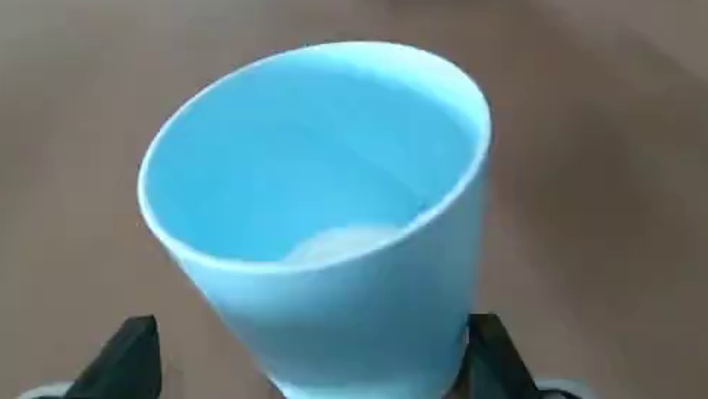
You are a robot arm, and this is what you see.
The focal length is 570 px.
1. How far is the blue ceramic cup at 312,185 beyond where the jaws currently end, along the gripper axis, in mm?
about 14 millimetres
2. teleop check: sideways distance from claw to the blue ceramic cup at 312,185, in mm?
left 2 millimetres
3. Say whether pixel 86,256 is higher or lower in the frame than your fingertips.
higher
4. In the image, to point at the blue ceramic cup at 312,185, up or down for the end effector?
up
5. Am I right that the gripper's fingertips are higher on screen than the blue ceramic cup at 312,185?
no
